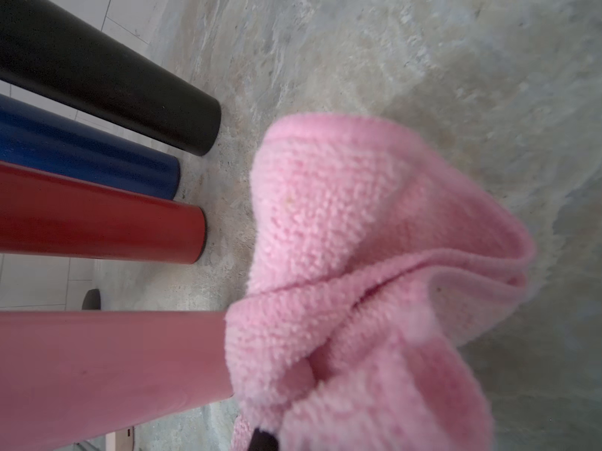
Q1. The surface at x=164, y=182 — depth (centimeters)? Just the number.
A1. 32.6

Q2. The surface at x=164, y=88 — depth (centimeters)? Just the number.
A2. 24.5

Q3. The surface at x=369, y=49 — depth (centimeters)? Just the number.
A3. 16.9

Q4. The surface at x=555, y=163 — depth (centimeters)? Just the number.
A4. 10.6

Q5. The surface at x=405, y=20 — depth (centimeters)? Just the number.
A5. 15.6

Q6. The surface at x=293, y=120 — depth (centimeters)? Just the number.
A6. 6.2

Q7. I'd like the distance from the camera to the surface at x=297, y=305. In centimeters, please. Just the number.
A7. 6.0

